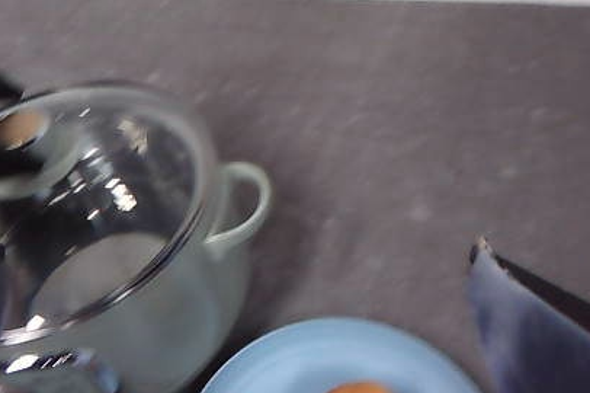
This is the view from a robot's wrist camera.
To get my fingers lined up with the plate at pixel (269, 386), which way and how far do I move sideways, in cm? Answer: With respect to the gripper tips, the lateral displacement of the plate at pixel (269, 386) is 2.0 centimetres to the right.
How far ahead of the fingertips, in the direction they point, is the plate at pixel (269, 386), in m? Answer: For the fingertips to be even with the plate at pixel (269, 386), the arm must advance 0.247 metres.
